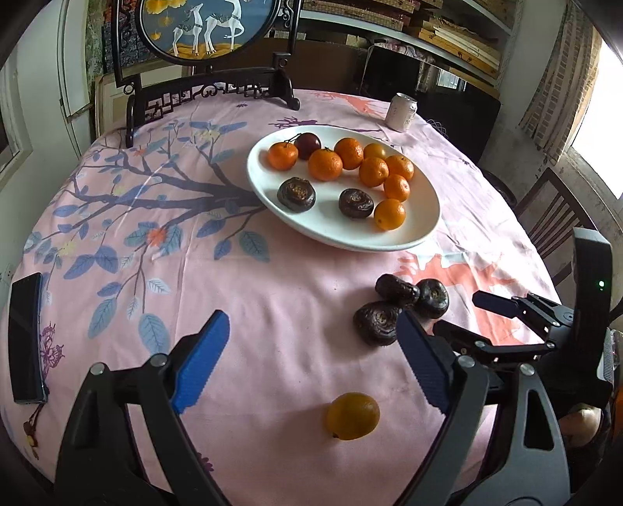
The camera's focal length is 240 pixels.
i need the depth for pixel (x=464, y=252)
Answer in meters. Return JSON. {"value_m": 0.275}
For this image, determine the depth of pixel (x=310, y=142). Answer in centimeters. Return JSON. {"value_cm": 31.2}
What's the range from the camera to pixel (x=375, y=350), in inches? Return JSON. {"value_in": 7.3}
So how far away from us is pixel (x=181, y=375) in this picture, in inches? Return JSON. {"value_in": 2.5}
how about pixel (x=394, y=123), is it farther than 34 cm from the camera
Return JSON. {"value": true}
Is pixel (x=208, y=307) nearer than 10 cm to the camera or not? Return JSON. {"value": false}
